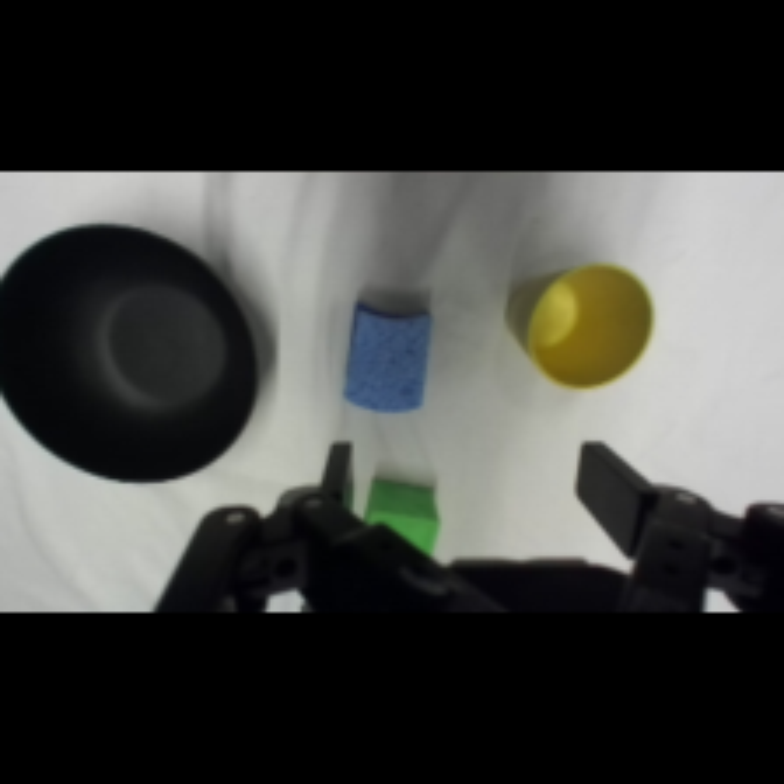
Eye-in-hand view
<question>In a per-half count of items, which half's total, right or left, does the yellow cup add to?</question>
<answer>Right.</answer>
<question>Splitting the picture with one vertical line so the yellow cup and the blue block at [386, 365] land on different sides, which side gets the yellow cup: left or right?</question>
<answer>Right.</answer>
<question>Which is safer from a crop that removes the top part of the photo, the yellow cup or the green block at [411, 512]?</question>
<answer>The green block.</answer>
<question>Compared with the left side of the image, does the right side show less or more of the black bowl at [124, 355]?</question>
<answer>Less.</answer>
